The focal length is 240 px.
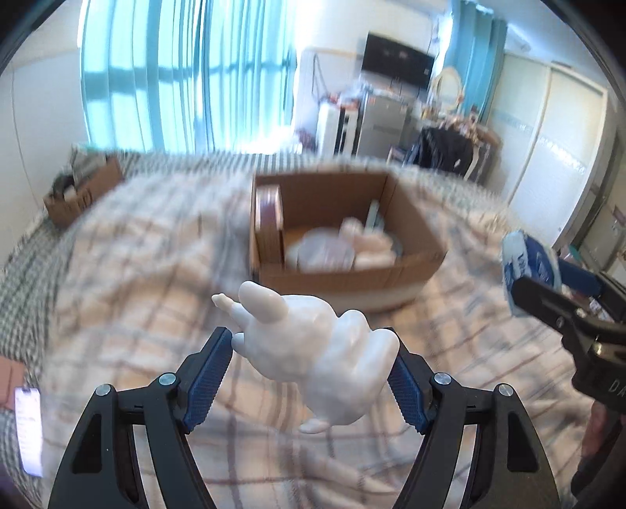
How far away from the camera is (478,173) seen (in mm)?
1975

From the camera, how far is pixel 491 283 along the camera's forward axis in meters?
0.330

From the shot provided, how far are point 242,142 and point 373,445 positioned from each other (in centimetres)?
254.4

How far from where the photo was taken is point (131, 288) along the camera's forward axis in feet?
0.739

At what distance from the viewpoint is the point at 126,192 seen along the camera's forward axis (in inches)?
14.95

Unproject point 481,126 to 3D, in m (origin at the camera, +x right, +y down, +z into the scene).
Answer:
(1.976, -1.578, 1.773)

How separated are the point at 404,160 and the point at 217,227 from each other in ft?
4.606

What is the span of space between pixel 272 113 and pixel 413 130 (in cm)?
139.6

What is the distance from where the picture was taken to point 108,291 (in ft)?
0.694

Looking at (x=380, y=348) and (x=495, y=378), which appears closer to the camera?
(x=380, y=348)

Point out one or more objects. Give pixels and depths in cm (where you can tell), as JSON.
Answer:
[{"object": "plaid bed cover", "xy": [137, 274], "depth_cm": 23.5}, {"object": "open cardboard box", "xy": [415, 219], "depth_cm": 30.2}, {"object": "pack", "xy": [528, 266]}, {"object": "wall TV", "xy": [397, 63]}, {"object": "phone", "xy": [29, 431]}, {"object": "white rabbit figurine", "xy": [313, 345], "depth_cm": 8.4}]

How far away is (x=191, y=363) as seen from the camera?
7.9cm

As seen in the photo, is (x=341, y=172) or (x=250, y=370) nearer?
(x=250, y=370)

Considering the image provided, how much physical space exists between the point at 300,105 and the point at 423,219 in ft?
7.194

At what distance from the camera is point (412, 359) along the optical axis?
0.083 meters

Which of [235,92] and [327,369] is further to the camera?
[235,92]

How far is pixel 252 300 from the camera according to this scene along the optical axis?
84 millimetres

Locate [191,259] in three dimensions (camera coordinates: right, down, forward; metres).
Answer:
(-0.136, -0.010, 0.271)
